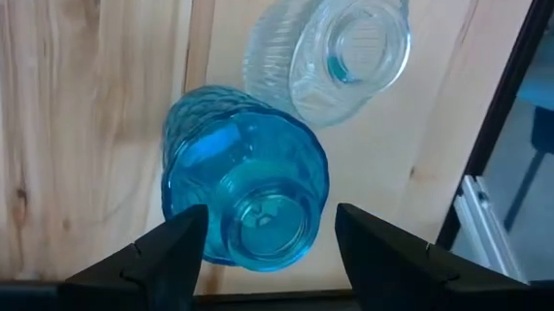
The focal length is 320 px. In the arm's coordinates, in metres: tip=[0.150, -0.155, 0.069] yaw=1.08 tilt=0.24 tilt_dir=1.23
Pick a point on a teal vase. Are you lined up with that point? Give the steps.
Teal vase: pixel (245, 192)
Where the gripper would land: (274, 219)
Gap right in the picture ~ -0.011 m
Gap up in the picture ~ 0.011 m
Picture right, in the arm's axes = (cos(yaw), sin(yaw)) = (cos(1.08), sin(1.08)) = (0.471, 0.882)
Picture up, in the arm's axes = (-sin(yaw), cos(yaw)) = (-0.882, 0.471)
Move = gap right * picture right + gap up * picture up = -0.011 * (0.471, 0.882) + 0.011 * (-0.882, 0.471) = (-0.015, -0.005) m
New position = tip + move = (0.150, -0.155) + (-0.015, -0.005) = (0.135, -0.160) m
Distance to move = sqrt((-0.015)**2 + (-0.005)**2) = 0.016 m
Lined up (within 0.02 m)? 0.016 < 0.02, so yes
